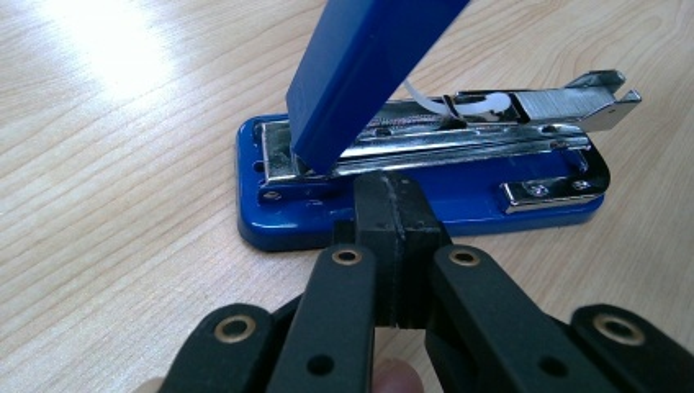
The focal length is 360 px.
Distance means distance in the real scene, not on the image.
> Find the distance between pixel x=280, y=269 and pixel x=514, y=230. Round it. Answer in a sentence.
Measured point to point, pixel x=280, y=269 and pixel x=514, y=230 are 3 in apart.
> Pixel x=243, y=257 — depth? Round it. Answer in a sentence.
The estimated depth of pixel x=243, y=257 from the camera is 4 in.
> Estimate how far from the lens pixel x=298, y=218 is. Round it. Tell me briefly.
The camera is separated from pixel x=298, y=218 by 4 in.
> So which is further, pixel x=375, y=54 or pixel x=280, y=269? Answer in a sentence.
Comparing pixel x=375, y=54 with pixel x=280, y=269, the object at greater depth is pixel x=280, y=269.
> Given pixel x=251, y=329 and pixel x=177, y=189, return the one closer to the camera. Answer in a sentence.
Of pixel x=251, y=329 and pixel x=177, y=189, the one in front from the camera's view is pixel x=251, y=329.
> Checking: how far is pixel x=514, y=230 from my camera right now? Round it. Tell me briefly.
Pixel x=514, y=230 appears at a camera distance of 5 in.
